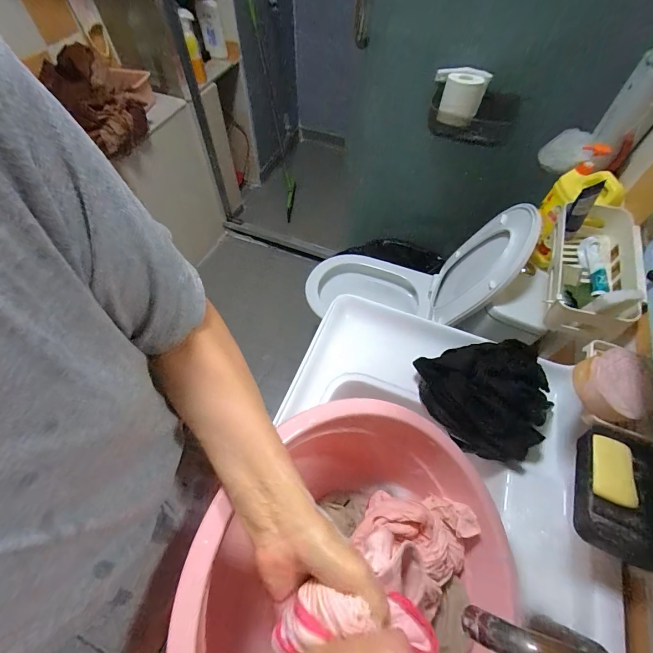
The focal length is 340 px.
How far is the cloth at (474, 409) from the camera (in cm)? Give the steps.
Opposite edges: (420, 401), (552, 402)
Physical size ≈ 21.6 cm
Apparent size = √((552 − 420)² + (402 − 401)²) = 132 px
Depth = focal length × physical size / apparent size = 340 × 21.6 / 132 = 55.6 cm
